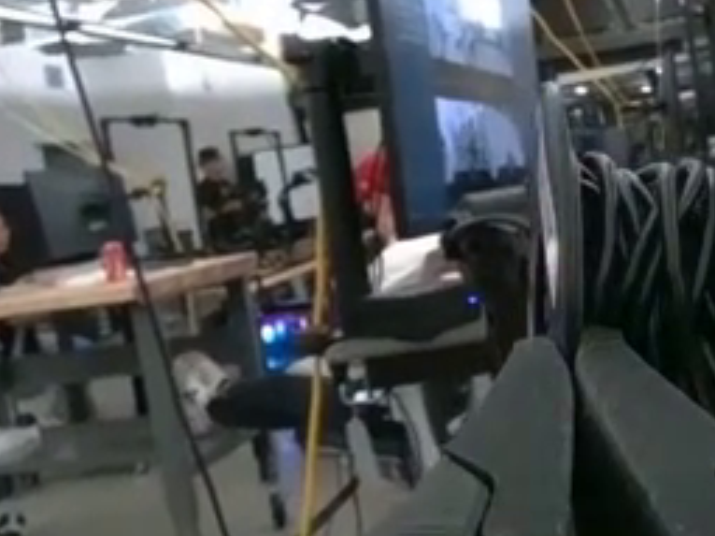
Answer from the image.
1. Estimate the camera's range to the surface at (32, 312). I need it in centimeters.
About 288.5 centimeters from the camera.
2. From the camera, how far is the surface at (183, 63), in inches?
Roughly 228.0 inches.
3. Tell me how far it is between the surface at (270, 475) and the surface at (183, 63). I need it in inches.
Somewhere around 127.0 inches.
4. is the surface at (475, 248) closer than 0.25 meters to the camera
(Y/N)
N
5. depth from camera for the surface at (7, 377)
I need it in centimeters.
Approximately 354.7 centimeters.
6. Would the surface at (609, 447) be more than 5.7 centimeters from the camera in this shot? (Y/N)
Y
